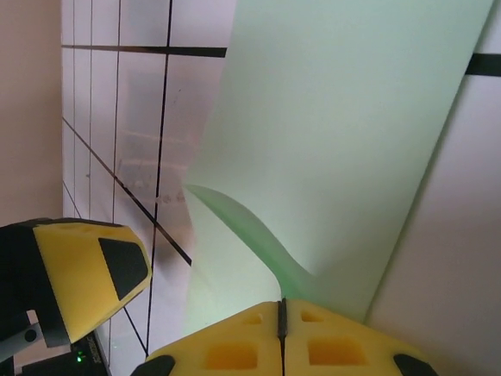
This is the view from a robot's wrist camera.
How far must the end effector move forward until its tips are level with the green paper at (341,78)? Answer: 2.7 cm
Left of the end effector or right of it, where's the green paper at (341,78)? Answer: Right
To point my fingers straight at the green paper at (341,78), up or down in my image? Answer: Up
